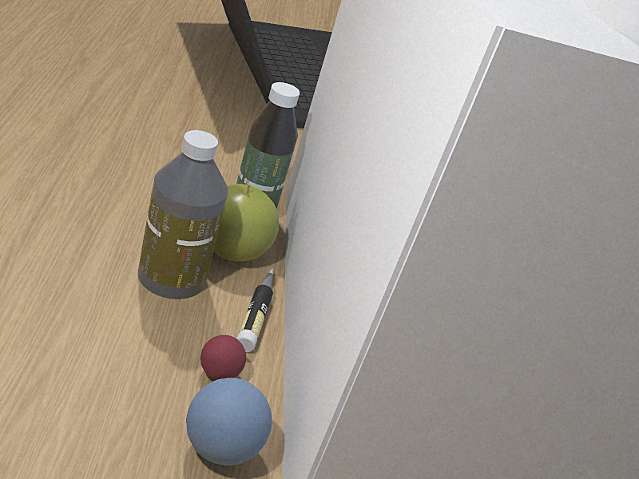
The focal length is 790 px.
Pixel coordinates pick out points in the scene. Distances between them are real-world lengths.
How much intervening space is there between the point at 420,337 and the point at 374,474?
12.9cm

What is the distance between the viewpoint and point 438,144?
1.331 ft

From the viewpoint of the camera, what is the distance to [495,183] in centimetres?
40.3

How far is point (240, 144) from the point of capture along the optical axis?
1.03m

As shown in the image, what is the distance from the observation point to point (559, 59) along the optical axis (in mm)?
364

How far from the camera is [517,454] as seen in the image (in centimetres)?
53.2

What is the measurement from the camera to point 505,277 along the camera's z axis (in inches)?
17.33

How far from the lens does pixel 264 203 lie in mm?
806

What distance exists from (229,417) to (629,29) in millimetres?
377

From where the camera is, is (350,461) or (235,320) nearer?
(350,461)

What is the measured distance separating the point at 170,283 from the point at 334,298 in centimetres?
23.2

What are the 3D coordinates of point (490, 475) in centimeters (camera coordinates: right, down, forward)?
(11.7, 16.2, 54.4)

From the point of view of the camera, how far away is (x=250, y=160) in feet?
2.79

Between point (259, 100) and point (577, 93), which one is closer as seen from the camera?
point (577, 93)

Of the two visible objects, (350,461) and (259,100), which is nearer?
(350,461)

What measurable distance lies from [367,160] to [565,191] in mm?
181

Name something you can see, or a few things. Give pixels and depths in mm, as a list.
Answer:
- marker [256,314]: 751 mm

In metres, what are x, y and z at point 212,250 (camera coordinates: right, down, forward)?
(-0.103, 0.010, 0.756)
